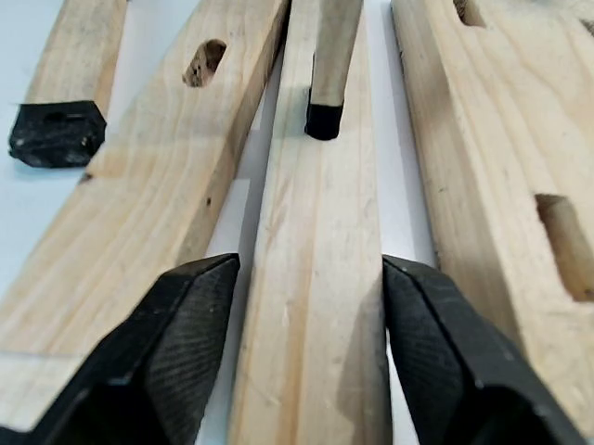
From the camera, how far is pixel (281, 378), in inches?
3.0in

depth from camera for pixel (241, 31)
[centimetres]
13.8cm

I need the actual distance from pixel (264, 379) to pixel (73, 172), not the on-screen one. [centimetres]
11.7cm

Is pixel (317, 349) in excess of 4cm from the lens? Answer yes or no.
yes

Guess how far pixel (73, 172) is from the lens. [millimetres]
119mm

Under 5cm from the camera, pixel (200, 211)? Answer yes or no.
no

